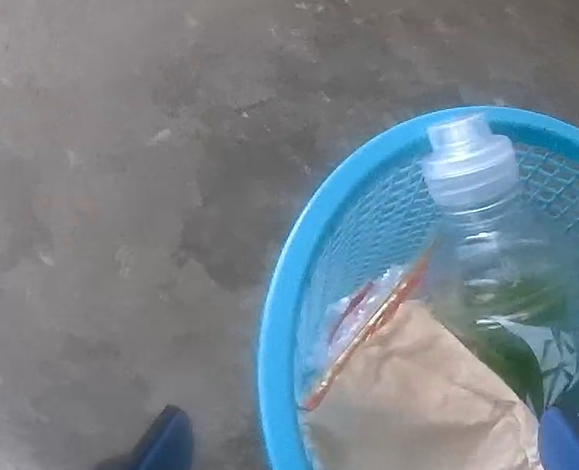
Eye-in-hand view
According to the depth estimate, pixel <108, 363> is 0.365 metres from the camera.
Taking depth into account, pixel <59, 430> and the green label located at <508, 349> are 0.336 metres apart.
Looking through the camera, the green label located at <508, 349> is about 0.189 metres away.
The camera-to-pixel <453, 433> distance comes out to 0.198 metres.
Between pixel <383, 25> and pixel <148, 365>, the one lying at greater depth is pixel <383, 25>.
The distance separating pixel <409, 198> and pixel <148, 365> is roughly 0.251 metres.
